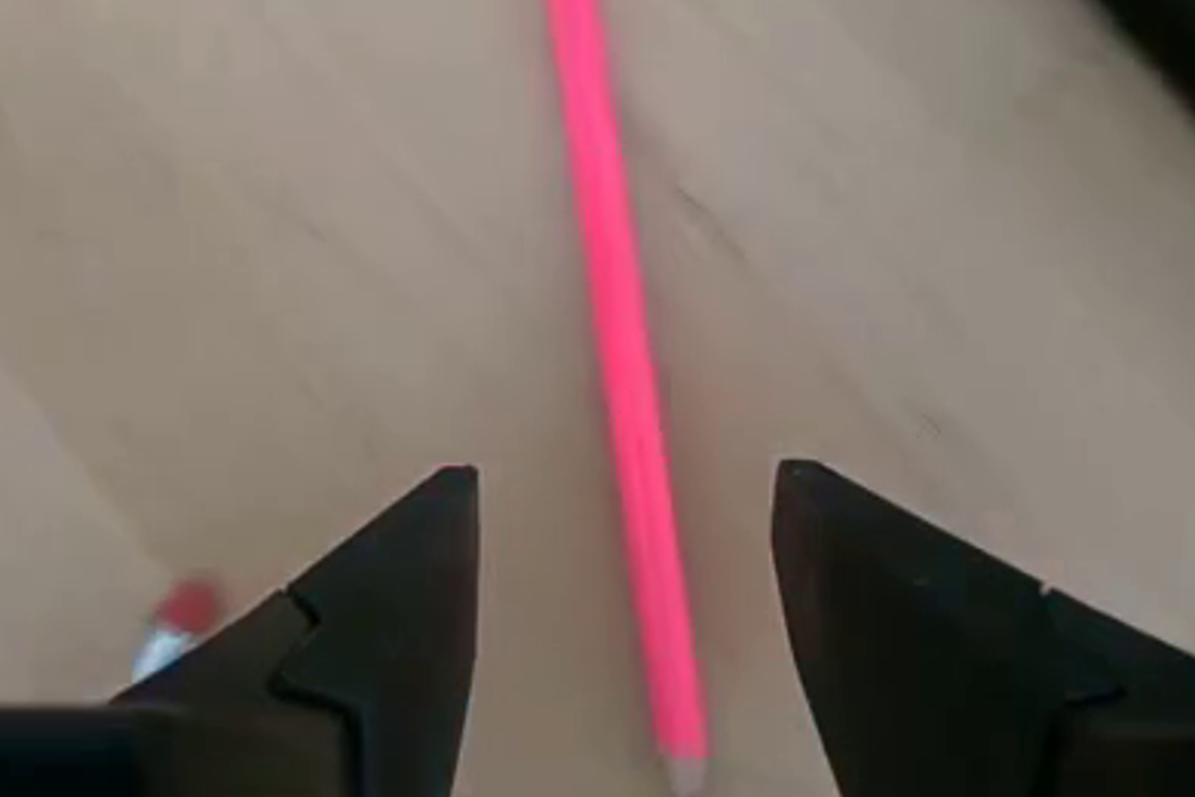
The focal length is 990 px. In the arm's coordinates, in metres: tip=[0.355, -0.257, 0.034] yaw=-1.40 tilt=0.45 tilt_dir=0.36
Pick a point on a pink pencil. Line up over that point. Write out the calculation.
Pink pencil: at (602, 283)
Spot straight below the gripper: (621, 479)
Gap right in the image ≈ -0.002 m
Gap up in the image ≈ 0.028 m
Image right, in the arm's axes = (cos(yaw), sin(yaw)) = (cos(-1.40), sin(-1.40)) = (0.170, -0.985)
Image up, in the arm's axes = (-sin(yaw), cos(yaw)) = (0.985, 0.170)
Move = gap right × image right + gap up × image up = -0.002 × (0.170, -0.985) + 0.028 × (0.985, 0.170) = (0.027, 0.007) m
New position = tip + move = (0.355, -0.257) + (0.027, 0.007) = (0.382, -0.250) m
Distance to move = √(0.027² + 0.007²) = 0.028 m
Lined up before the move (within 0.02 m)? 0.028 ≥ 0.02, so no
